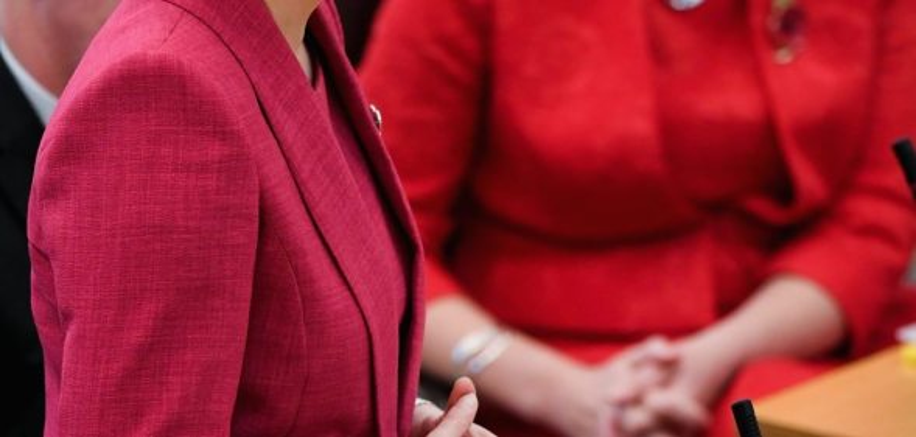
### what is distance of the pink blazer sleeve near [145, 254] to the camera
182.8 centimetres

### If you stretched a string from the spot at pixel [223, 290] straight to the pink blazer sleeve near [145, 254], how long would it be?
7.5 centimetres

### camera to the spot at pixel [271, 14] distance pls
198.4 centimetres

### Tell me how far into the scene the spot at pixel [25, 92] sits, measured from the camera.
262.4 centimetres

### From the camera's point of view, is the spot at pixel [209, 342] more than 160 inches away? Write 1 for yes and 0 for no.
0

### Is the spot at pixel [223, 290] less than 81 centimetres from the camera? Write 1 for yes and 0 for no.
0

